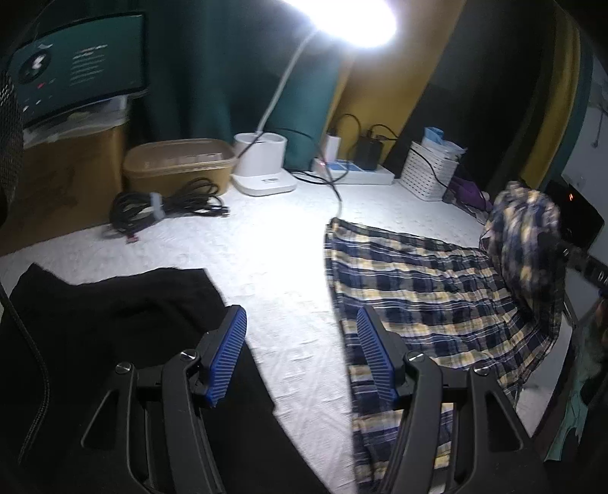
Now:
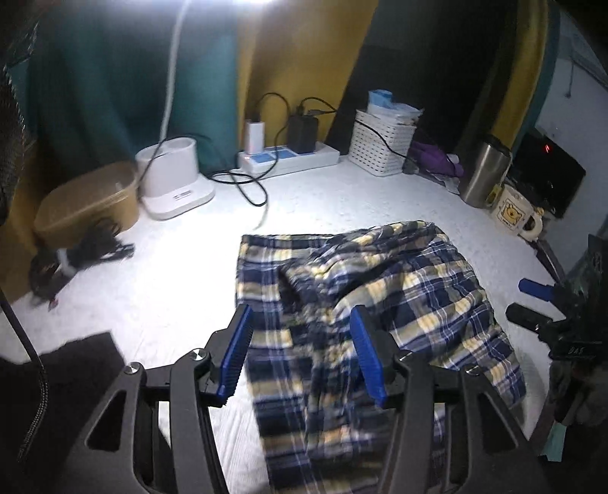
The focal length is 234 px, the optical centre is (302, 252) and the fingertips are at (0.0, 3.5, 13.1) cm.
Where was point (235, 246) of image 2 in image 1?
[319, 228]
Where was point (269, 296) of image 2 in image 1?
[354, 264]
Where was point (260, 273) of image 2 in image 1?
[346, 247]
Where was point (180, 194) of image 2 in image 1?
[267, 179]
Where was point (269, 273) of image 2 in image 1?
[353, 249]
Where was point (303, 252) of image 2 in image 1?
[377, 239]
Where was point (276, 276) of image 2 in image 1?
[358, 252]
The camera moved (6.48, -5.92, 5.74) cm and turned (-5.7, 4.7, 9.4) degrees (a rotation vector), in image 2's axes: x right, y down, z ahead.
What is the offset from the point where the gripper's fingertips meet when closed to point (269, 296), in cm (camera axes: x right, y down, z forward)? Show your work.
In image 1: (354, 264)
Lens distortion: small
Corrected for the turn = (354, 264) rotated by (5.7, -4.7, -9.4) degrees = (334, 234)
Disparity in x = 334 − 269 = 65 px
Pixels from centre = 334 − 302 = 32 px
Depth = (focal length × move right − pixels from centre × move ahead) / disparity = (234 × 6.48 − 32 × 5.74) / 65 = (1516.32 − 183.68) / 65 = 1332.64 / 65 = 20.5 cm
Right of the camera = (x − centre x) × depth / focal length = (269 − 302) × 20.5 / 234 = -2.9 cm
Down from the camera = (y − centre y) × depth / focal length = (296 − 252) × 20.5 / 234 = 3.9 cm
From the fingertips = (right, down, depth) − fingertips = (-2.9, 3.9, 20.5) − (0.0, 3.5, 13.1) = (-2.9, 0.4, 7.4) cm
Between the fingers? no
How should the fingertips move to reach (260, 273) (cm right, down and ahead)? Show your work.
In image 1: (346, 247)
Lens distortion: small
Corrected for the turn = (346, 247) rotated by (5.7, -4.7, -9.4) degrees = (323, 218)
Disparity in x = 323 − 260 = 63 px
Pixels from centre = 323 − 302 = 21 px
Depth = (focal length × move right − pixels from centre × move ahead) / disparity = (234 × 6.48 − 21 × 5.74) / 63 = (1516.32 − 120.54) / 63 = 1395.78 / 63 = 22.2 cm
Right of the camera = (x − centre x) × depth / focal length = (260 − 302) × 22.2 / 234 = -4.0 cm
Down from the camera = (y − centre y) × depth / focal length = (273 − 252) × 22.2 / 234 = 2.0 cm
From the fingertips = (right, down, depth) − fingertips = (-4.0, 2.0, 22.2) − (0.0, 3.5, 13.1) = (-4.0, -1.5, 9.1) cm
Between the fingers? no
